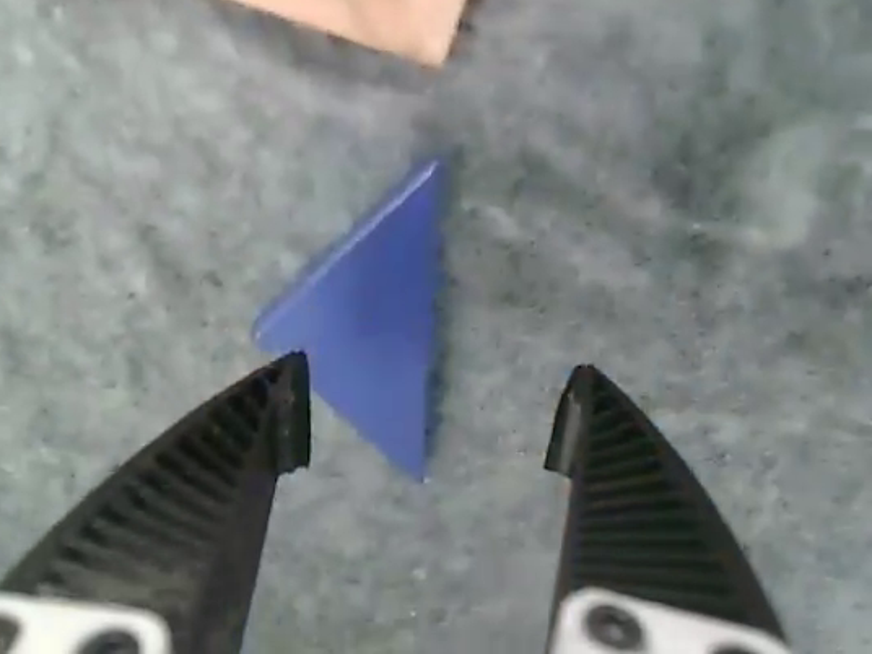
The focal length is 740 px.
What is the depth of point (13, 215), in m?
0.143
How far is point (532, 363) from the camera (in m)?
0.152
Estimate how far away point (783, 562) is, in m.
0.168
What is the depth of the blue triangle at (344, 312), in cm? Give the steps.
Physical size ≈ 3.5 cm
Edges: (264, 307), (437, 319)
Size in pixels = sqrt((437 - 264)^2 + (319 - 307)^2) = 173 px
Distance = focal length * physical size / size in pixels = 740 * 3.5 / 173 = 15.0 cm
